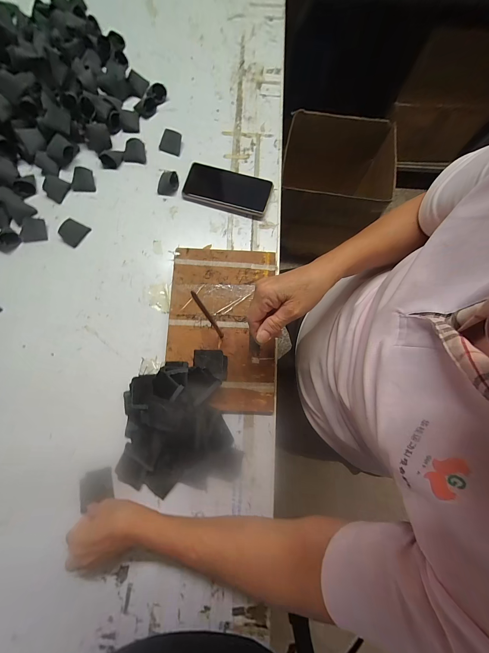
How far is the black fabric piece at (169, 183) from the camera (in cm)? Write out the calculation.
Edge pixels: (168, 170), (168, 196)
Actual size across the line of sight: about 4.9 cm
Size in pixels = 196 - 170 = 26 px
Focal length: about 260 px
Depth = focal length * actual size / size in pixels = 260 * 4.9 / 26 = 49.0 cm
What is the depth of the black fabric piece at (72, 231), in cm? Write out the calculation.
Edge pixels: (80, 223), (64, 242)
Actual size across the line of sight: about 4.7 cm
Size in pixels = sqrt((80 - 64)^2 + (242 - 223)^2) = 25 px
Depth = focal length * actual size / size in pixels = 260 * 4.7 / 25 = 48.9 cm
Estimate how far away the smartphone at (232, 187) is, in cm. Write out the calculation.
Edge pixels: (185, 180), (268, 201)
Actual size across the line of sight: about 16.1 cm
Size in pixels = sqrt((268 - 185)^2 + (201 - 180)^2) = 86 px
Depth = focal length * actual size / size in pixels = 260 * 16.1 / 86 = 48.7 cm
